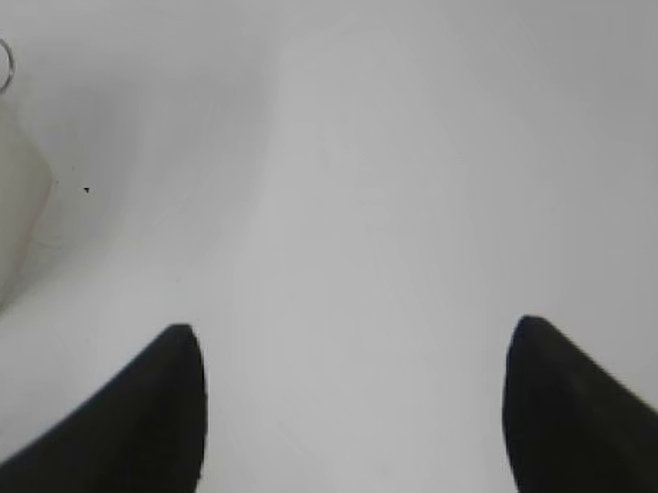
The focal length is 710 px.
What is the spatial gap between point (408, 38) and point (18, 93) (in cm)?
25.8

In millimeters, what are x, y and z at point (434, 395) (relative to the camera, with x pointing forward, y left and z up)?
(331, -49, -69)

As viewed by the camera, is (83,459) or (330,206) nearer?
(83,459)

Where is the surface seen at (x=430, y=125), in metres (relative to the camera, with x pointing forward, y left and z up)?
(0.424, -0.061, 0.073)

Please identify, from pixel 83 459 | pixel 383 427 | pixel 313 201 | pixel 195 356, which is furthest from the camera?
pixel 313 201

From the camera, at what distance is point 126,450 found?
0.086m

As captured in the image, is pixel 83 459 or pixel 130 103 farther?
pixel 130 103

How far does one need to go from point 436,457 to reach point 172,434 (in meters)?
0.233

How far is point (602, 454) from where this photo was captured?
0.080 m

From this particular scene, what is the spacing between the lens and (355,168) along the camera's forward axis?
1.350 feet

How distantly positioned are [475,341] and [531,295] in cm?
3.9

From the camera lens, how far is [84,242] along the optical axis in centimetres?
40.2

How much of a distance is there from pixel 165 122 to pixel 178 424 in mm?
367

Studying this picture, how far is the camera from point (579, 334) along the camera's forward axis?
33.9 cm

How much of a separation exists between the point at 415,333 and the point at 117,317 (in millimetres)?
153

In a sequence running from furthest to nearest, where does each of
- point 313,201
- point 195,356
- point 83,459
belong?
point 313,201 > point 195,356 > point 83,459

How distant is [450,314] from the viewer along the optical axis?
353mm

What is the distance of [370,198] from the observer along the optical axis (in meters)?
0.398

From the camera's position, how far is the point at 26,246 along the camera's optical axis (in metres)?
0.404

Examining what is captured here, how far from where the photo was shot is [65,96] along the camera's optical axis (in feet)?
1.541

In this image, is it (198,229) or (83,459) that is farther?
(198,229)

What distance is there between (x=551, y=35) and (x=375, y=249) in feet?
0.656

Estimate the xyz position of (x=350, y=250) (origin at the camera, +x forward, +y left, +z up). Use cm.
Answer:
(38.0, -1.2, -0.2)
